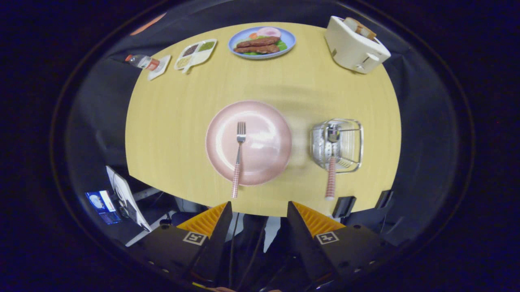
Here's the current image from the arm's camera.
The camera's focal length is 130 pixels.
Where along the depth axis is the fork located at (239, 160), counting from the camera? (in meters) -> 0.287 m.
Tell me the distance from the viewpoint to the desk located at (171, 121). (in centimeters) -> Around 31.2 cm.
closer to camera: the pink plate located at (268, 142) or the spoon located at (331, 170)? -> The spoon.
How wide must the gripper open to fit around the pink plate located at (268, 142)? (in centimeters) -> Maybe 19.4 cm.
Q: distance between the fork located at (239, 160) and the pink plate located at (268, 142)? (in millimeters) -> Around 80 mm.
